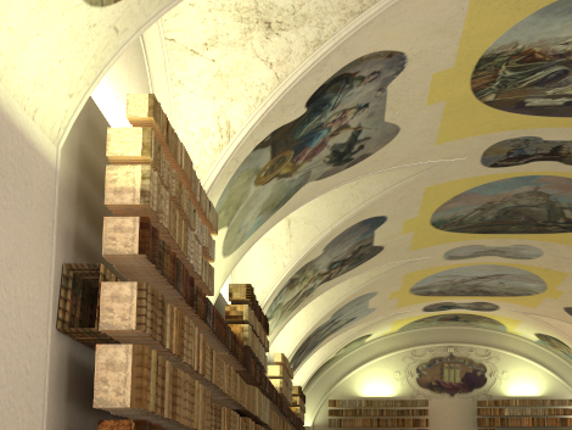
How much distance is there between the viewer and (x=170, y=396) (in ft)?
29.6

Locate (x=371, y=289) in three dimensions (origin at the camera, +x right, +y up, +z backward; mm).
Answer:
(2210, -1910, -27612)

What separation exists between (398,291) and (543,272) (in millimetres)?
4125

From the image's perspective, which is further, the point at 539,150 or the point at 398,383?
the point at 398,383

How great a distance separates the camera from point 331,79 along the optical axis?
12642mm

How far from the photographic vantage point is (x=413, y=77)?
45.6ft

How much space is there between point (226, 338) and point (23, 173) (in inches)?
252

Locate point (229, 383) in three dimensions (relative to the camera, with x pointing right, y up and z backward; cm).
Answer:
(-70, -208, -1337)

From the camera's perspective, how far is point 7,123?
6.69 m

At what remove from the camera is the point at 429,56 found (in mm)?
13390

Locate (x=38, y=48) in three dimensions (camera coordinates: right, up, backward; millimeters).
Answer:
(-1537, 1034, -6948)

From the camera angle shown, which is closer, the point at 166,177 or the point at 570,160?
the point at 166,177

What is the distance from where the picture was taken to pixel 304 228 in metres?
19.4

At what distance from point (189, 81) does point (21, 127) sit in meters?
5.09

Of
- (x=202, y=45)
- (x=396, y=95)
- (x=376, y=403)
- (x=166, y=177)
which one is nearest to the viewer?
(x=166, y=177)

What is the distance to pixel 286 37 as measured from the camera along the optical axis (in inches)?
458

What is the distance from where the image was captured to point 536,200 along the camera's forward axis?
21341 millimetres

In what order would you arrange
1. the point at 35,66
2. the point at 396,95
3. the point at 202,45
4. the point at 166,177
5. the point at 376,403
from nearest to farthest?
the point at 35,66, the point at 166,177, the point at 202,45, the point at 396,95, the point at 376,403

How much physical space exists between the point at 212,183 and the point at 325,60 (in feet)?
6.18

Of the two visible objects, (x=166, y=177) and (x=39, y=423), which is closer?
(x=39, y=423)

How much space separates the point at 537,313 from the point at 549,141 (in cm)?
1585

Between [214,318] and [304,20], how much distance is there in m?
3.36

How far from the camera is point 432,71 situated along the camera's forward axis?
13923mm
